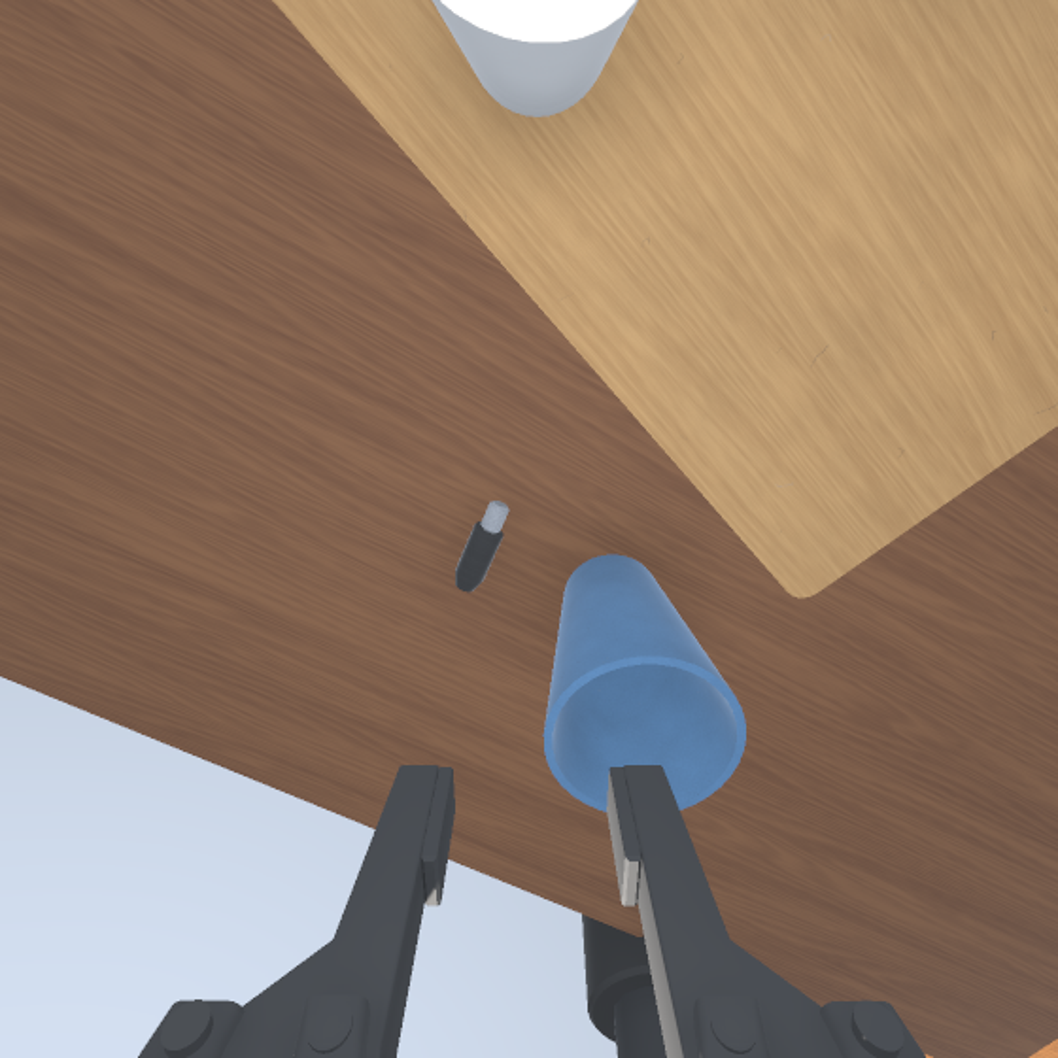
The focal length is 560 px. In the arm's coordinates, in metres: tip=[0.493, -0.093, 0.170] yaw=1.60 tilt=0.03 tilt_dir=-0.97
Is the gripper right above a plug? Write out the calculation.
Plug: at (480, 546)
Going straight down, the gripper lands at: (539, 491)
Error right in the picture ≈ -0.028 m
Error up in the picture ≈ -0.022 m
Picture right, in the arm's axes = (cos(yaw), sin(yaw)) = (cos(1.60), sin(1.60)) = (-0.029, 1.000)
Picture up, in the arm's axes = (-sin(yaw), cos(yaw)) = (-1.000, -0.029)
Move = error right × picture right + error up × picture up = -0.028 × (-0.029, 1.000) + (-0.022) × (-1.000, -0.029) = (0.023, -0.027) m
Goal = tip + move = (0.493, -0.093) + (0.023, -0.027) = (0.516, -0.120) m
Length of the move = √(0.023² + (-0.027)²) = 0.035 m
Lined up (within 0.02 m)? 0.035 ≥ 0.02, so no
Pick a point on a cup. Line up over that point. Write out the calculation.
Cup: at (635, 698)
Going straight down, the gripper lands at: (539, 491)
Error right in the picture ≈ 0.043 m
Error up in the picture ≈ -0.080 m
Picture right, in the arm's axes = (cos(yaw), sin(yaw)) = (cos(1.60), sin(1.60)) = (-0.029, 1.000)
Picture up, in the arm's axes = (-sin(yaw), cos(yaw)) = (-1.000, -0.029)
Move = error right × picture right + error up × picture up = 0.043 × (-0.029, 1.000) + (-0.080) × (-1.000, -0.029) = (0.079, 0.045) m
Goal = tip + move = (0.493, -0.093) + (0.079, 0.045) = (0.572, -0.048) m
Length of the move = √(0.079² + 0.045²) = 0.091 m
Lined up already (within 0.02 m)? 0.091 ≥ 0.02, so no
